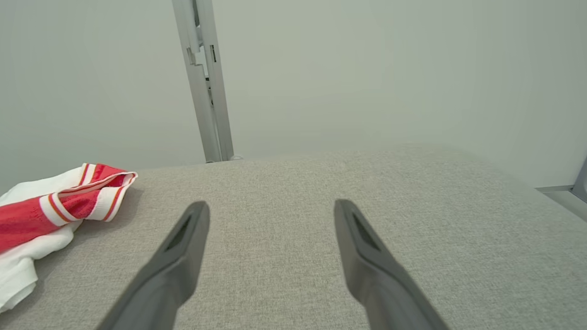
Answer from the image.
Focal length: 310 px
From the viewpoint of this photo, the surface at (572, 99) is 0.814 m away.
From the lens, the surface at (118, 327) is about 0.056 m away.
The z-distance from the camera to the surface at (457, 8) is 0.693 m.
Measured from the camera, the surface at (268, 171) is 0.428 m away.
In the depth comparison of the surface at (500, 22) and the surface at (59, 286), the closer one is the surface at (59, 286).
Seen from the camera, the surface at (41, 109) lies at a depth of 0.668 m.
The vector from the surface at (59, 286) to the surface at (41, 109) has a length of 0.630 m.
